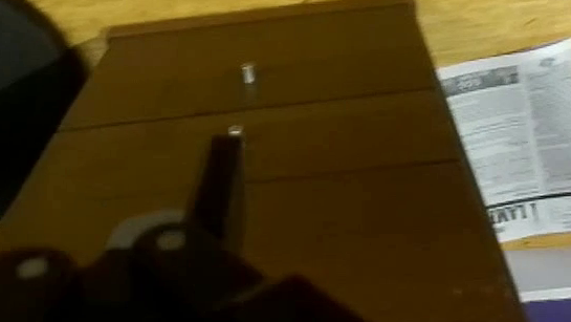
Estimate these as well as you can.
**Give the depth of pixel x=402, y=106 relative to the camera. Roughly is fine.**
666 millimetres

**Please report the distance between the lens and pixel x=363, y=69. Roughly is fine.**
747 millimetres

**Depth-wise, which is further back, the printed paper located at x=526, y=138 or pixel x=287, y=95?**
the printed paper located at x=526, y=138

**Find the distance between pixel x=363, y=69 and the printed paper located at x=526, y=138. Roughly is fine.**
354 millimetres

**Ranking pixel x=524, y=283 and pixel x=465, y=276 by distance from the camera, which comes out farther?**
pixel x=524, y=283

